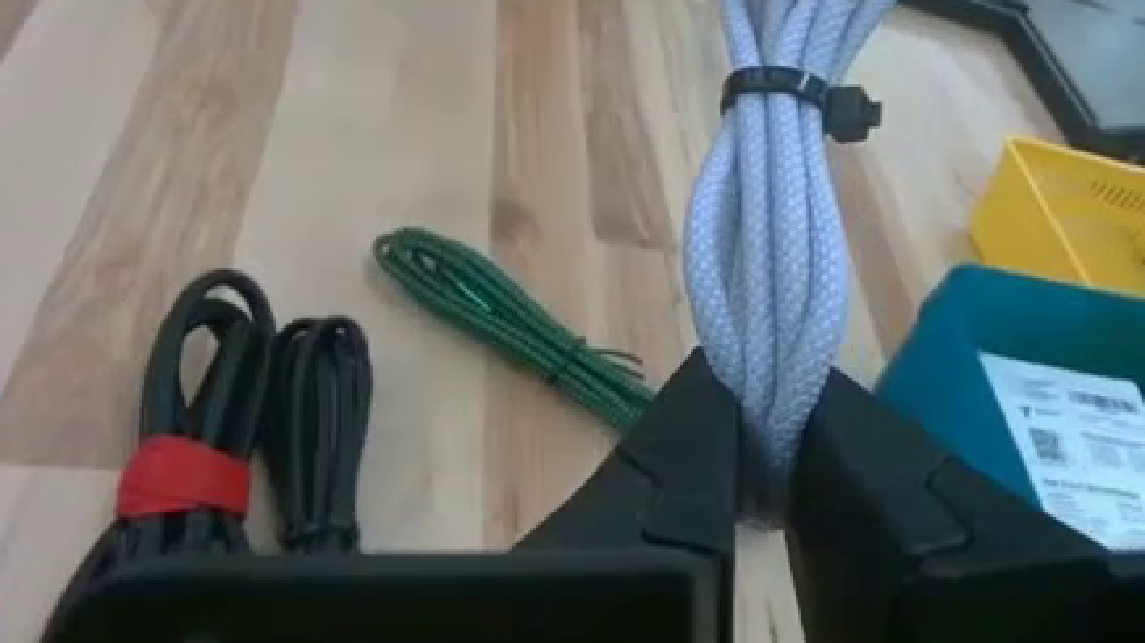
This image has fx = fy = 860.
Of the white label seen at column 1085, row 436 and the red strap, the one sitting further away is the white label.
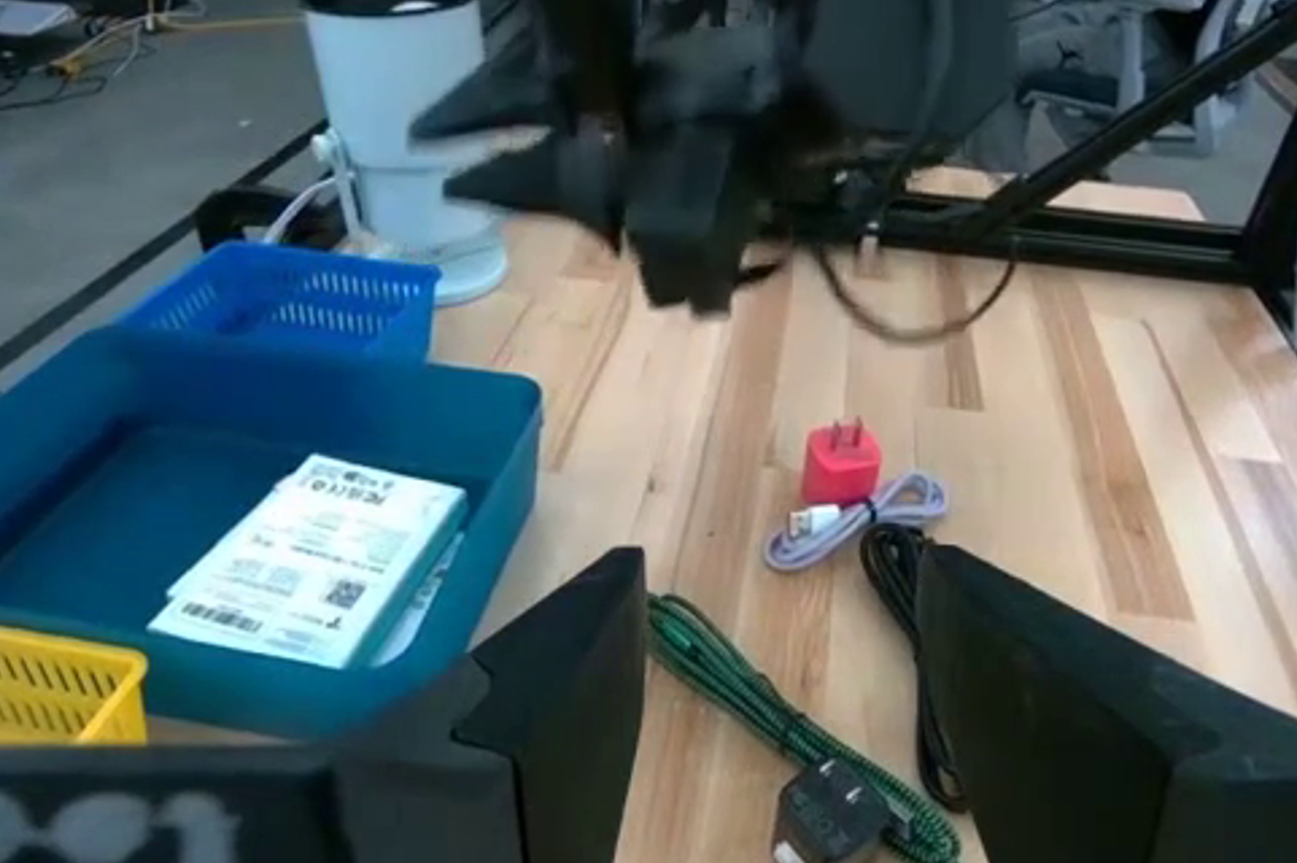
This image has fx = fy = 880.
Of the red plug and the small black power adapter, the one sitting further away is the red plug.
